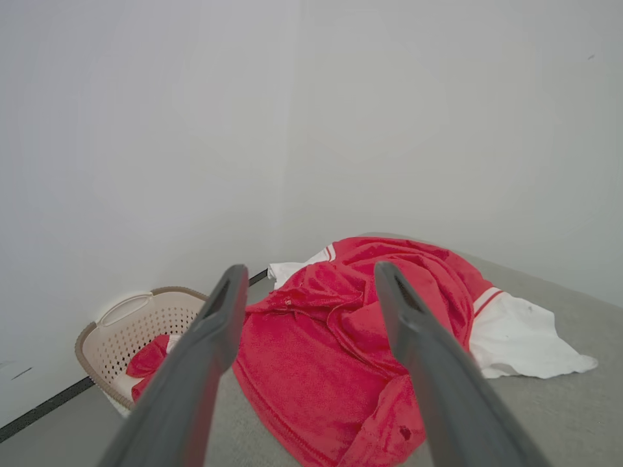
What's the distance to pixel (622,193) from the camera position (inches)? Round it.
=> 20in
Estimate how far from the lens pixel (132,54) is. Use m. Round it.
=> 0.46m
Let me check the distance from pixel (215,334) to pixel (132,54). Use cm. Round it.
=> 54cm
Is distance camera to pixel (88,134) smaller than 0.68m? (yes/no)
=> yes
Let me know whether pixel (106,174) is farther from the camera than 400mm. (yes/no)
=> yes
